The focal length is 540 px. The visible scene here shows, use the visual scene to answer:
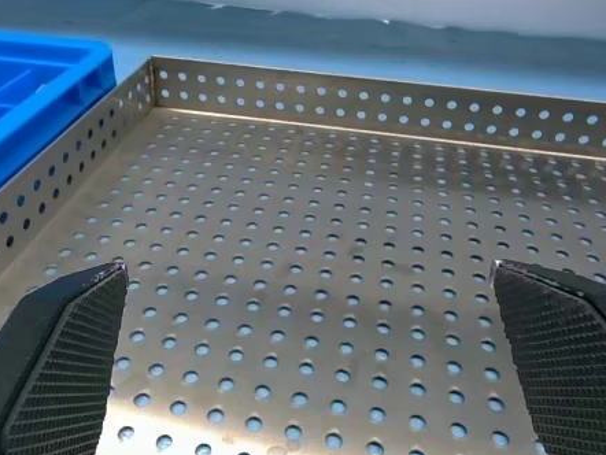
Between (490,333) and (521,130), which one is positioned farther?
(521,130)

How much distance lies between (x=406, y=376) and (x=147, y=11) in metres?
0.522

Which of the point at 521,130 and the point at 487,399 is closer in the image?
the point at 487,399

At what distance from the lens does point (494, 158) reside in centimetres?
41.1

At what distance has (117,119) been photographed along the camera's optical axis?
37.5cm

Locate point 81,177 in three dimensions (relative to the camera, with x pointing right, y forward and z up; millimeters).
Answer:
(-143, 337, 32)

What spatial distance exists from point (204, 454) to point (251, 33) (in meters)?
0.453

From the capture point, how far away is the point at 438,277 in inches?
11.68

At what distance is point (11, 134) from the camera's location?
0.909 feet

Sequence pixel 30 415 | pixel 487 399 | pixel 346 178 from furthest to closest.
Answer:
1. pixel 346 178
2. pixel 487 399
3. pixel 30 415

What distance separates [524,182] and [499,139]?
5.1cm

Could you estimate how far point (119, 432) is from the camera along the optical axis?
0.210 meters

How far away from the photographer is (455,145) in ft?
1.386

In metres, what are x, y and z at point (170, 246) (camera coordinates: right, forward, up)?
(-0.075, 0.303, -0.010)

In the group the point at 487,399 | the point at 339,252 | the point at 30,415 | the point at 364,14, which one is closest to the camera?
the point at 30,415

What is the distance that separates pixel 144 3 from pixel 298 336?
52.2cm

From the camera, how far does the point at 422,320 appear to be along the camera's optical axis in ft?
0.888

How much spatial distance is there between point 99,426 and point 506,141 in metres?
0.398

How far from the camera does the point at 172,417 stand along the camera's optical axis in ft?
0.710

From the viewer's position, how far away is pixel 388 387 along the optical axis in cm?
23.7

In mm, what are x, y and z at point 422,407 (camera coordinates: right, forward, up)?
(49, 230, -74)

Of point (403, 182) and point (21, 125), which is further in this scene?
point (403, 182)

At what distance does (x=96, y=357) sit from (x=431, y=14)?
60.3cm
